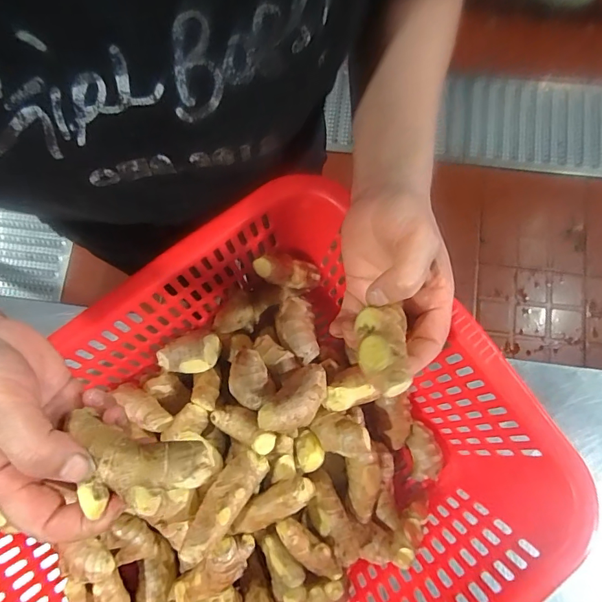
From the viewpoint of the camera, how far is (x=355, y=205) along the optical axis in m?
0.305

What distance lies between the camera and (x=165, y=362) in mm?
371

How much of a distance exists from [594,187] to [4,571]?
5.418 ft

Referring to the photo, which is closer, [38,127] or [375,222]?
[38,127]

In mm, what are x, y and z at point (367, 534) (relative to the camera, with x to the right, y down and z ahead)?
(57, 200, 374)

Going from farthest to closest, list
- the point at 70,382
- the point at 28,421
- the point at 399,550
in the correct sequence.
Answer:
1. the point at 399,550
2. the point at 70,382
3. the point at 28,421

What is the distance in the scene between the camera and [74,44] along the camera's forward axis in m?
0.204

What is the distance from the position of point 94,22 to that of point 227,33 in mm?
62

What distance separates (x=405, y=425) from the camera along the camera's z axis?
1.313 feet

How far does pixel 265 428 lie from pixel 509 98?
58.23 inches

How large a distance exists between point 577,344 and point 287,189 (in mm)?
1279

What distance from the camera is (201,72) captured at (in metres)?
0.226

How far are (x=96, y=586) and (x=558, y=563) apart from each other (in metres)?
0.341

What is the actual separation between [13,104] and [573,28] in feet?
5.932

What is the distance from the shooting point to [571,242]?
1349 mm

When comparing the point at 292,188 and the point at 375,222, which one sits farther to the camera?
the point at 292,188

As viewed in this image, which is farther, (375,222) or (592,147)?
(592,147)

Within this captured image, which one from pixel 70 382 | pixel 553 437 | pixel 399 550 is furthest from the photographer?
pixel 399 550

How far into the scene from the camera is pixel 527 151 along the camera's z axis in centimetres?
137.6

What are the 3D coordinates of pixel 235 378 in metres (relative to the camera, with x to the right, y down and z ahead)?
(-0.056, 0.066, 0.368)

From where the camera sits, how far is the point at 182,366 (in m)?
0.371

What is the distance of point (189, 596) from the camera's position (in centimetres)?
33.6

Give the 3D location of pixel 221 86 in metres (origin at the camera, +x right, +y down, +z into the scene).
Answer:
(-0.043, -0.115, 0.233)
